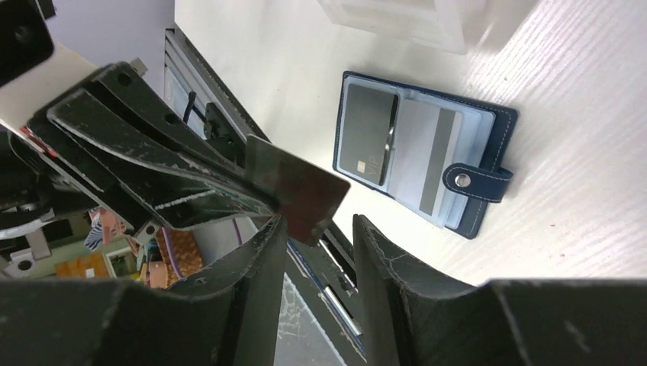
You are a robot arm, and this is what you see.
Moving the dark grey VIP card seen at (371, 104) horizontally to reach the card holder seen at (479, 182): right or left?
Answer: Right
Down or up in the picture: which way must the card holder seen at (479, 182) go to end up at the dark grey VIP card?
Answer: Up
Will the fingertips stop short of the dark grey VIP card if the gripper is pushed forward 100 millimetres? Answer yes or no.
Answer: Yes
Is a 70 millimetres forward movement of the gripper going to undershoot the card holder seen at (479, 182) with the fingertips? Answer yes or no.
Answer: No
